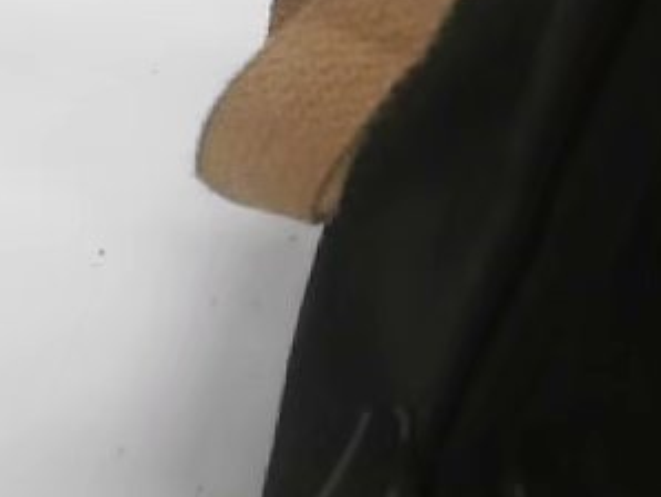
[request] Looking at this photo, what's the depth of the spot at pixel [12, 338] in millimetres? Return JSON.
[reply] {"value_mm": 264}
[request] Report the point-to-point distance between the spot at pixel [21, 336] and the spot at pixel [125, 47]. Use millimetres. Return JSON.
[reply] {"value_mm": 122}
[request] Determine whether the spot at pixel [21, 336] is positioned farther from the camera than the spot at pixel [107, 18]. Return JSON.
[reply] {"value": false}
[request] Looking at this photo, what's the depth of the spot at pixel [125, 47] in millimetres? Return JSON.
[reply] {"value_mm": 353}
[request] In this picture, how far from the camera is the spot at pixel [23, 191] in millimetres? Return JSON.
[reply] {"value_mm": 303}
[request] I need the actual distance from the spot at pixel [154, 256] to the spot at pixel [12, 338], not the on-screen one. Use millimetres. Return JSON.
[reply] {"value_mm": 40}
